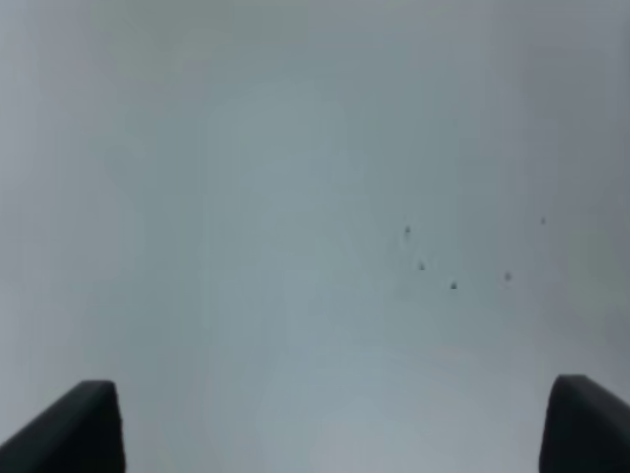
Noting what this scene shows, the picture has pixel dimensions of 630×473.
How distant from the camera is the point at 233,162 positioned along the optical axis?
1.583ft

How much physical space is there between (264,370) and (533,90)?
0.248 metres

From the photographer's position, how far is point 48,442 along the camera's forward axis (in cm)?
9.6

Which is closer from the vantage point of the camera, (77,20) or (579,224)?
(579,224)

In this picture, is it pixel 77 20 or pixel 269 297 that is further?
pixel 77 20

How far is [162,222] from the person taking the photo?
47.9cm

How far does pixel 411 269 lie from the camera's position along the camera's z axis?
0.443 meters

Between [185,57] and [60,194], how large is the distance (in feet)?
0.425

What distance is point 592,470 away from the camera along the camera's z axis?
0.318 feet

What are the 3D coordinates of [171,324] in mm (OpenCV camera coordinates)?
(-92, 57, 457)

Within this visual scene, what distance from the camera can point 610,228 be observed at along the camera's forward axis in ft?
1.419

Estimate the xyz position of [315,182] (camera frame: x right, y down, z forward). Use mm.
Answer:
(0, -36, 469)

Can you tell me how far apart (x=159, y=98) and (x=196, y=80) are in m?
0.028

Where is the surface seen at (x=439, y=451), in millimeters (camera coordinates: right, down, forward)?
(72, 124, 411)

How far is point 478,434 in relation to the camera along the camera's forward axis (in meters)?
0.410

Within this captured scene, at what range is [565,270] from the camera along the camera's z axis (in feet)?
1.409

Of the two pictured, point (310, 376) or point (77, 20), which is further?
point (77, 20)

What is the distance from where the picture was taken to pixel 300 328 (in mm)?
444

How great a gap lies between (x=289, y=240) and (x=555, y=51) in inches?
8.30

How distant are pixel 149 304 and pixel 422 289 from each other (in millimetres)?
176

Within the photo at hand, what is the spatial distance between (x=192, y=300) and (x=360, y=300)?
0.108 meters
